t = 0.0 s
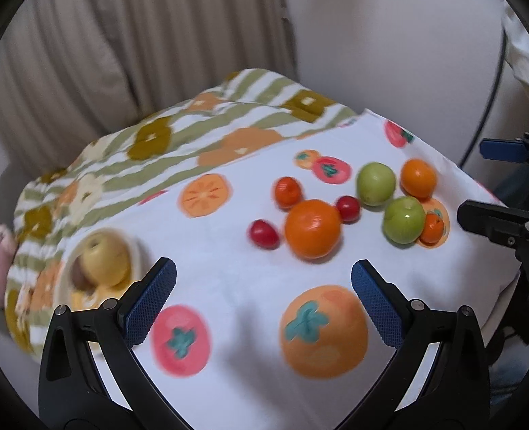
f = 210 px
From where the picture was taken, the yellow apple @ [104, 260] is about 190 mm away.
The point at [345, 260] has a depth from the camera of 212 mm.
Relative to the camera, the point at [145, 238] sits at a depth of 268 mm.
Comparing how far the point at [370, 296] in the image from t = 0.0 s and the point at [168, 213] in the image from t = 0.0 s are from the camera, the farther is the point at [168, 213] in the image from t = 0.0 s.
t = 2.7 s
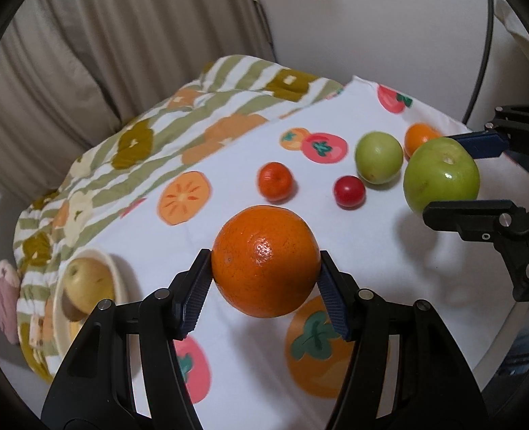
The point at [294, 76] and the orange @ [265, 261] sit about 793 mm from each other.
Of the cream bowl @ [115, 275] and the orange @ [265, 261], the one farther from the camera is the cream bowl.
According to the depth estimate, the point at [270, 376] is 134 mm from the camera.
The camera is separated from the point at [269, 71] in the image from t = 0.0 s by 870 mm.
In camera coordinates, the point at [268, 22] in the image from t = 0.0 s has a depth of 878 mm.
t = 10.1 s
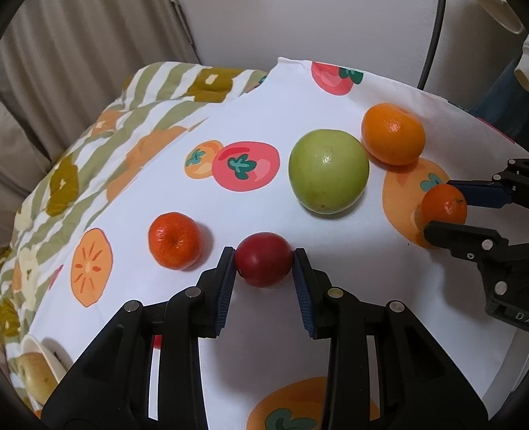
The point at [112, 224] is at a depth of 174 mm.
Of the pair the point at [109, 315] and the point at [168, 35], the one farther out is the point at [168, 35].
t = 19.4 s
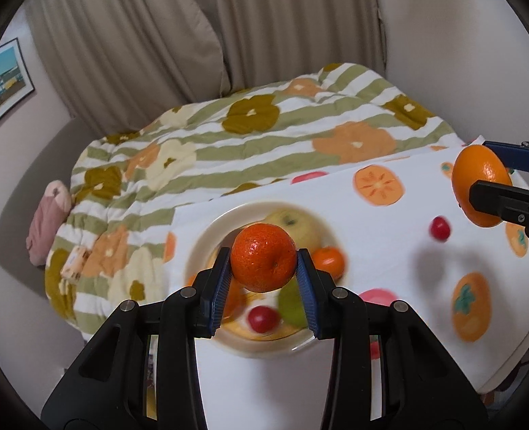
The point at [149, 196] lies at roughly 709 mm from the camera.
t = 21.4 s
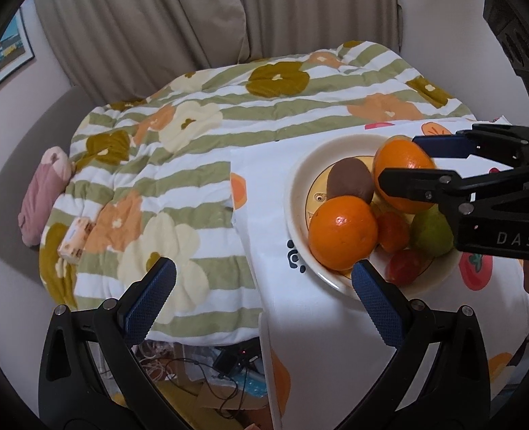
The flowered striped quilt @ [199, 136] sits 631 mm from the camera.
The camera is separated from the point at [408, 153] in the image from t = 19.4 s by 326 mm.
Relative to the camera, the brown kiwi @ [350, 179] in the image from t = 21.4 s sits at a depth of 183 mm.
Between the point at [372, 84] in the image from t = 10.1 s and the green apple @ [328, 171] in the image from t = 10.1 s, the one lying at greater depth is the point at [372, 84] in the image from t = 10.1 s.
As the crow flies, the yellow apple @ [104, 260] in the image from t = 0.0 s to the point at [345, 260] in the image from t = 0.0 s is 279 mm.
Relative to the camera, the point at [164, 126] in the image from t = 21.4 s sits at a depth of 699 mm.
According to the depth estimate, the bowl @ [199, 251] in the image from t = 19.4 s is 266 mm from the camera.
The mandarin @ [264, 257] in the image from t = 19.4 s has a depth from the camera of 103 mm.
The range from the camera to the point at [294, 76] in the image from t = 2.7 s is 659 mm.
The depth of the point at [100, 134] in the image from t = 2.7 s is 826 mm.
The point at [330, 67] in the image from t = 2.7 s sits 793 mm from the camera.
